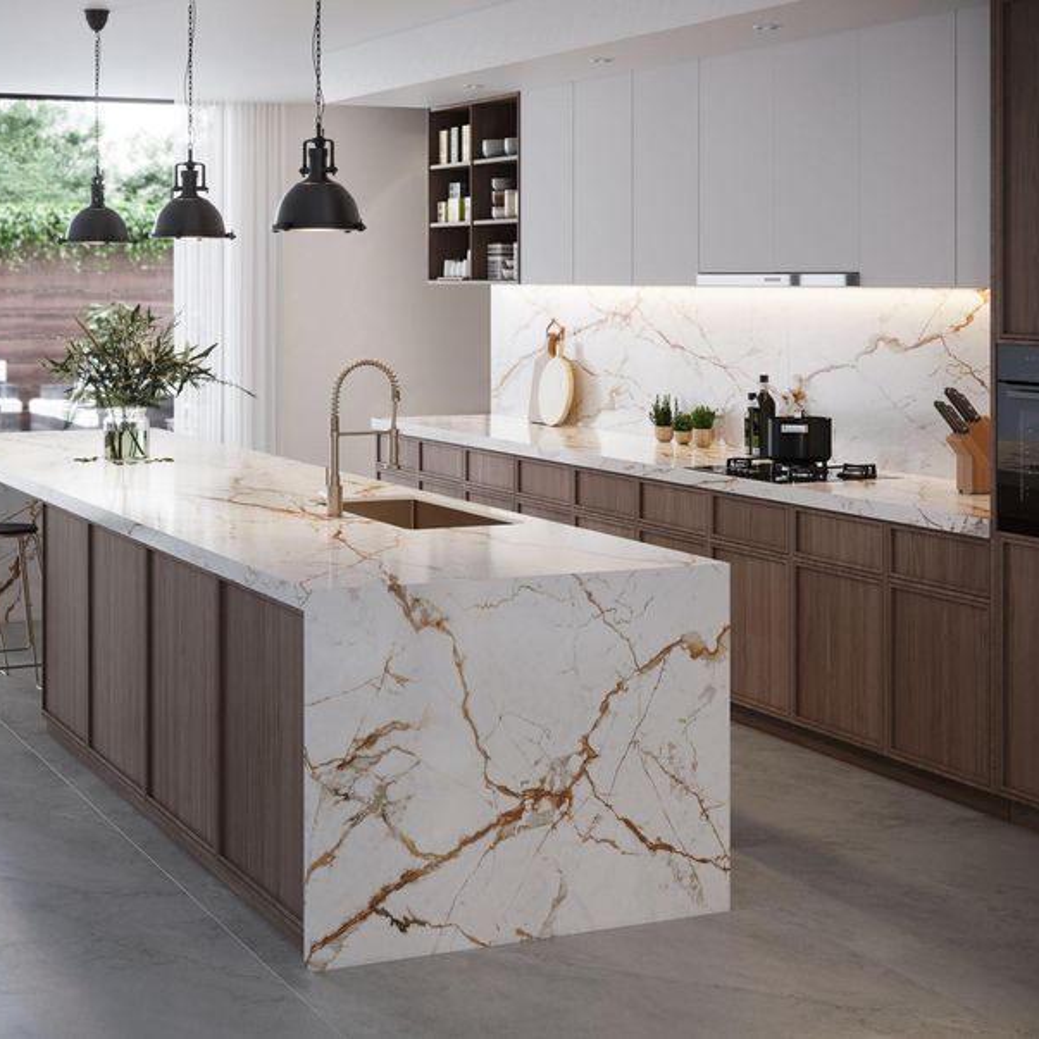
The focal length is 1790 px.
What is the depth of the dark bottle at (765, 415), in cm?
661.3
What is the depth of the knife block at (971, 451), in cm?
568.8
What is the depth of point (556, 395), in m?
8.328
